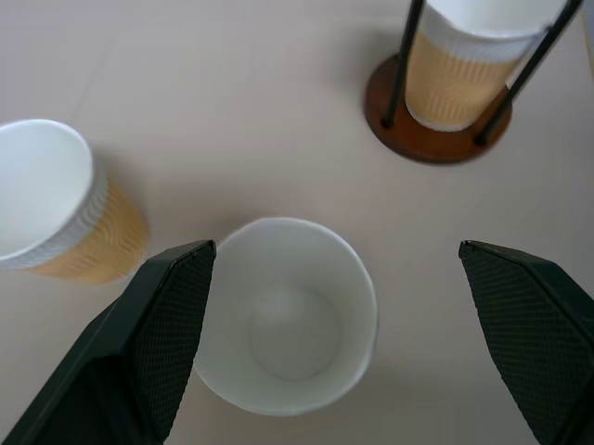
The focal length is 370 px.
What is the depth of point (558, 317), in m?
0.07
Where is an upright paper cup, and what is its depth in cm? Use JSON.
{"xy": [285, 312], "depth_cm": 22.2}
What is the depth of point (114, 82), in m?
0.30
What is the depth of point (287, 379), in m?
0.20
